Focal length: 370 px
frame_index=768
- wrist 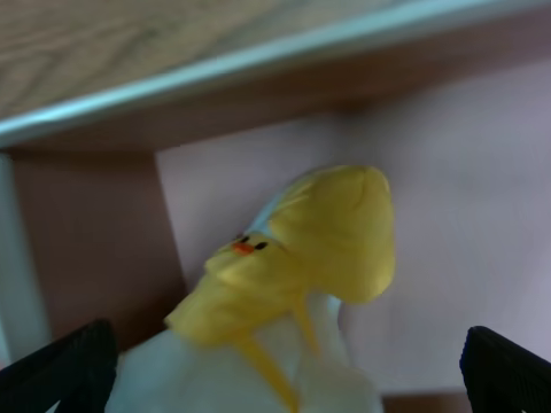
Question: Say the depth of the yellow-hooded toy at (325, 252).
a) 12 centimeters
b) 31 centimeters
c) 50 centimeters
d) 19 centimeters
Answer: a

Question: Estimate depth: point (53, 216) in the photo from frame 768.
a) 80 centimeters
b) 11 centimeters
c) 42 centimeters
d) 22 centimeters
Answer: b

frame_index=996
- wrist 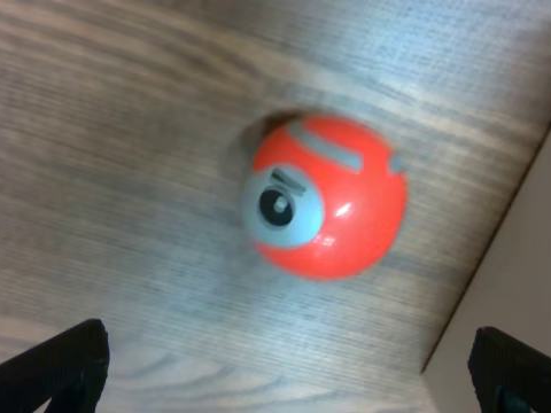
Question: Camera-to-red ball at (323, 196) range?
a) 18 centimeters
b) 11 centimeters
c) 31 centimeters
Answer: b

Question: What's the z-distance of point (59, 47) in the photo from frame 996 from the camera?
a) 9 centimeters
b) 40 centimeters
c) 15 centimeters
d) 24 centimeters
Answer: c

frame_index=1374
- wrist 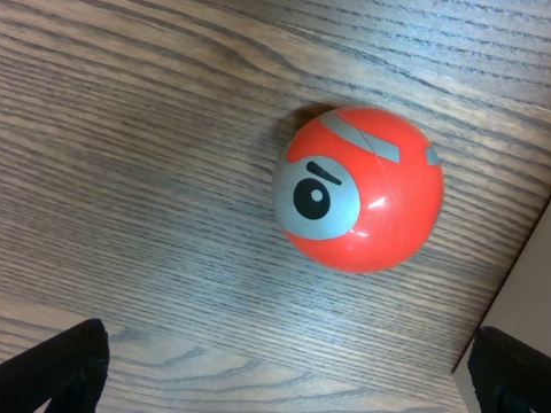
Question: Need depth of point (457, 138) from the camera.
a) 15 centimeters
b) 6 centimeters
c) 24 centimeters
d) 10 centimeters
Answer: a

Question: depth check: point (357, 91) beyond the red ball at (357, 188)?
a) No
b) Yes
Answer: b

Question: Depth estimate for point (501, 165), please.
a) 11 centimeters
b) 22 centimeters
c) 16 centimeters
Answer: c

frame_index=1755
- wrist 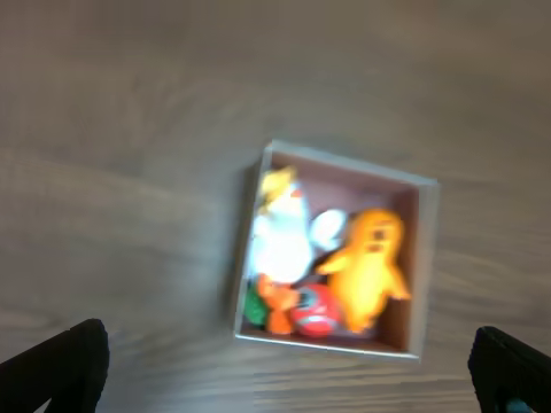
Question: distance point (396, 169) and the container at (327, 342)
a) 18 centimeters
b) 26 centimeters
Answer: b

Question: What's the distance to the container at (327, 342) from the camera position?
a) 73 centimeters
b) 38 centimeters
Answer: b

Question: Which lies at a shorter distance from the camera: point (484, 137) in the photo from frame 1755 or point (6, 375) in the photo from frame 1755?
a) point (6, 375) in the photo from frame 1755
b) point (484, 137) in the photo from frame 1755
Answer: a

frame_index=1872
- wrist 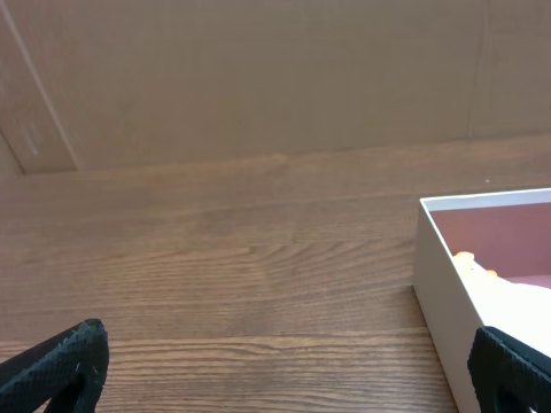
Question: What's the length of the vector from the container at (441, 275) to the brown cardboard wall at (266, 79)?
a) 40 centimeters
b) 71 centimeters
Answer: a

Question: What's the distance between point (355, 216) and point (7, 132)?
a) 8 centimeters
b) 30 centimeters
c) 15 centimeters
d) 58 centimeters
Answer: d

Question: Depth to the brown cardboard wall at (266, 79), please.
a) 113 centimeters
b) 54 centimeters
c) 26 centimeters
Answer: b

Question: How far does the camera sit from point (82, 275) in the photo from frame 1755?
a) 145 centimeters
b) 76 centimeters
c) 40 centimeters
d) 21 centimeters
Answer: c

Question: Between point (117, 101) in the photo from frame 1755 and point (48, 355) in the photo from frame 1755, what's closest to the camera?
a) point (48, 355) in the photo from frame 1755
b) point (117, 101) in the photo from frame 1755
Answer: a

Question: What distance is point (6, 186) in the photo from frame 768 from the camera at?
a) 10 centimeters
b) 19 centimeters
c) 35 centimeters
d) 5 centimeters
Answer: a

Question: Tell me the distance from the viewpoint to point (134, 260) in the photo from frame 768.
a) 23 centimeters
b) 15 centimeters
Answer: b

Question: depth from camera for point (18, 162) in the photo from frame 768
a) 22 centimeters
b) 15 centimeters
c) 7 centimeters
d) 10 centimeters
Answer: d

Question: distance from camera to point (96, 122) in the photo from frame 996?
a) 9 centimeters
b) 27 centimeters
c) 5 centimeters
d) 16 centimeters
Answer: d

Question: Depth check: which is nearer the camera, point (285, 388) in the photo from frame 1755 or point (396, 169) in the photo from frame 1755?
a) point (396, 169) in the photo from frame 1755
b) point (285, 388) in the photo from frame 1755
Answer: b

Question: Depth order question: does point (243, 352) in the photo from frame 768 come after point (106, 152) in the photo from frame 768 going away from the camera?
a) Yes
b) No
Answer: b

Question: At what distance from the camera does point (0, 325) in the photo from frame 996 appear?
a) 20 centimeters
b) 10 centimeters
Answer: a

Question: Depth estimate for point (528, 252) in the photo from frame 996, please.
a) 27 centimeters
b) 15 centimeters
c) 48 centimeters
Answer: b

